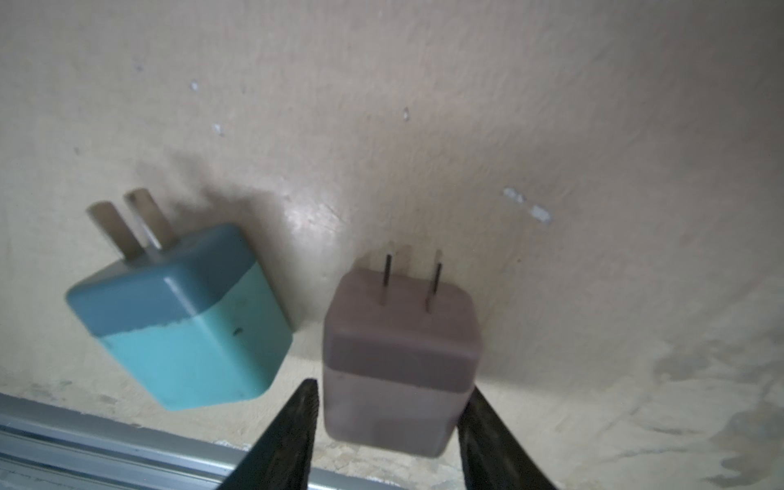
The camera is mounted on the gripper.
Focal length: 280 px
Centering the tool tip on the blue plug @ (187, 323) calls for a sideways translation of 5.0 centimeters to the left.
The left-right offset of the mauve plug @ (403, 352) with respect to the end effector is 0.5 centimeters to the right.
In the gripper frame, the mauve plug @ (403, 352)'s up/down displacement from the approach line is 3.5 centimeters up.
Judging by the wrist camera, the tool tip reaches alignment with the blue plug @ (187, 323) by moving up.
